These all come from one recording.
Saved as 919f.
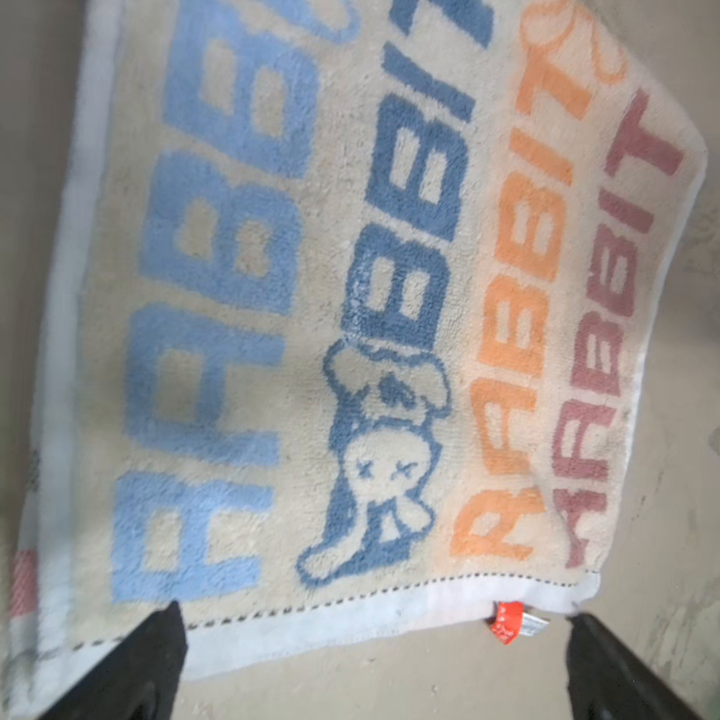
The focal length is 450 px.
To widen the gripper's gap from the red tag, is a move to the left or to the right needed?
left
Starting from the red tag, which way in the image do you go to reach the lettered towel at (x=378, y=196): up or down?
up
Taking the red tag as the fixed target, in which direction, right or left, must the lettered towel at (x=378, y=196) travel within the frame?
right
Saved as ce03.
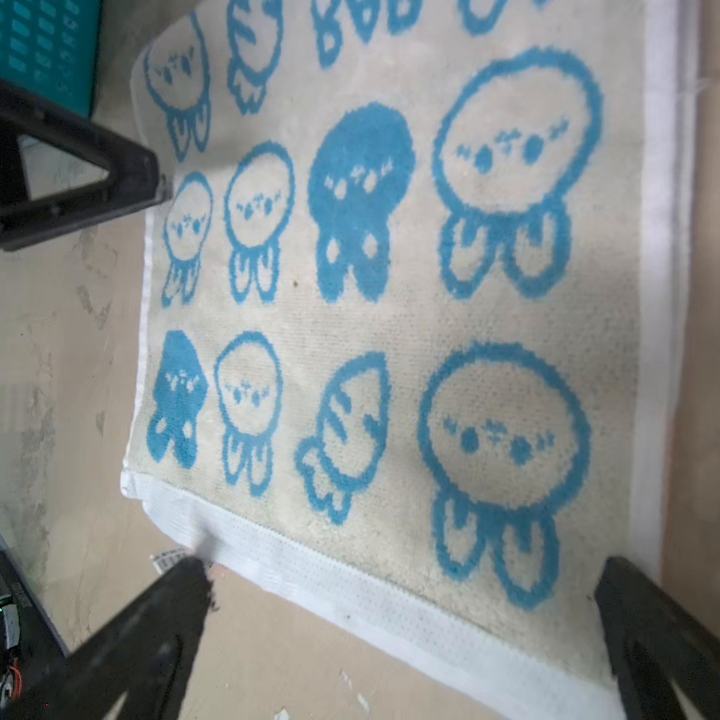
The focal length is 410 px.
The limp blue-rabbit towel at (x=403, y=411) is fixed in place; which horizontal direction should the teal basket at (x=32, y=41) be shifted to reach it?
right
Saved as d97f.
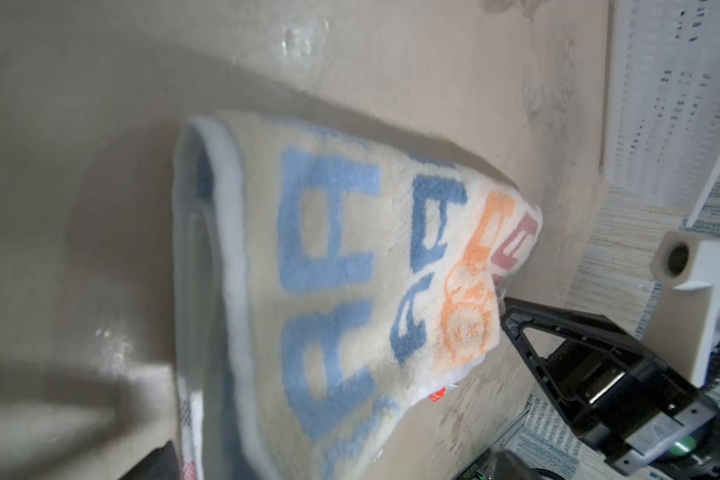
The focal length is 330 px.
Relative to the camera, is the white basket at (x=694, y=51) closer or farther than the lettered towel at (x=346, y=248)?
farther
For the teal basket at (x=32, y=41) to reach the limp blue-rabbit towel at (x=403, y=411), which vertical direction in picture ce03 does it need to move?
down
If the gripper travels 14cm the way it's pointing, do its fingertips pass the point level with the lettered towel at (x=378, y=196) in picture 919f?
yes
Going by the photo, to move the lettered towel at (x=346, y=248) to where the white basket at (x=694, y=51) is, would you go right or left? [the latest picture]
right
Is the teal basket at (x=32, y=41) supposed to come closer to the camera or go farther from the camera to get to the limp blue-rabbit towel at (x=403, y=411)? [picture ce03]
closer
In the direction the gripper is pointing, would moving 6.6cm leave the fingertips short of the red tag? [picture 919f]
yes
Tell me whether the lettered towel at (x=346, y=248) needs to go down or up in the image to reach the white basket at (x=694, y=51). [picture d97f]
up
